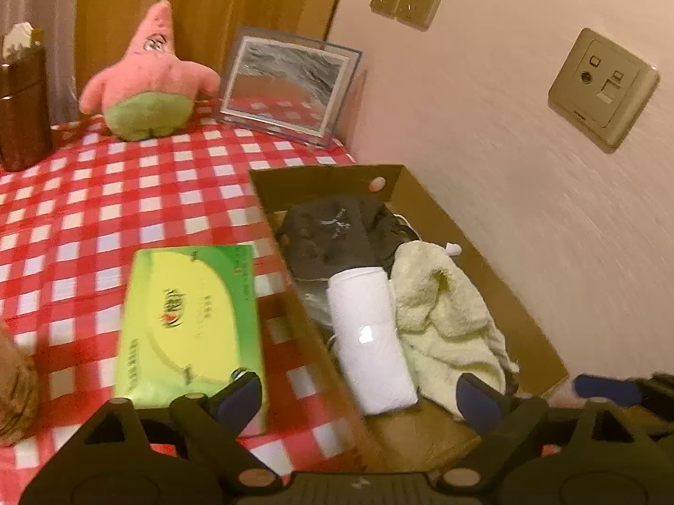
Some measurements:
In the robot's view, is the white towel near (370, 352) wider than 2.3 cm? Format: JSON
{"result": true}
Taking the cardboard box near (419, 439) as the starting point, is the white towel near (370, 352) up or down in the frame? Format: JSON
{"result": "up"}
